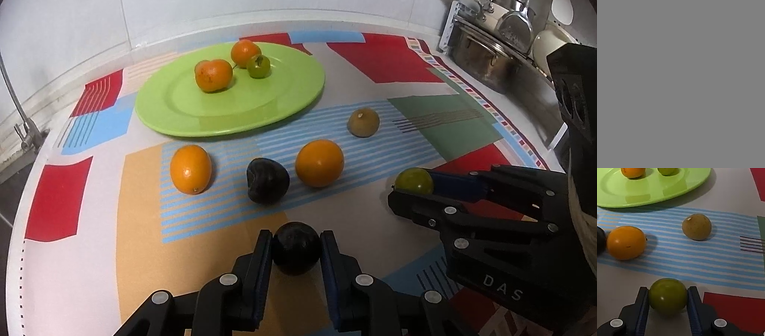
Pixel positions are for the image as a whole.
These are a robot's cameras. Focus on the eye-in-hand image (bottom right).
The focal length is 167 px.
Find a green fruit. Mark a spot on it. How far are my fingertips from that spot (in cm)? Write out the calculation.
Where the fingertips would meet: pixel (669, 292), depth ≈ 12.9 cm
Green fruit: pixel (668, 297), depth ≈ 10.4 cm
Ahead = object depth - fingertip depth = 10.4 - 12.9 = -2.5 cm
Right of the fingertips ≈ -0.1 cm
Down from the fingertips ≈ -0.4 cm
Distance = √(ahead² + right² + down²) = √((-2.5)² + (-0.1)² + (-0.4)²) = 2.5 cm
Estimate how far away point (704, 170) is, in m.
0.231
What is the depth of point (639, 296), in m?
0.104
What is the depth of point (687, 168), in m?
0.255
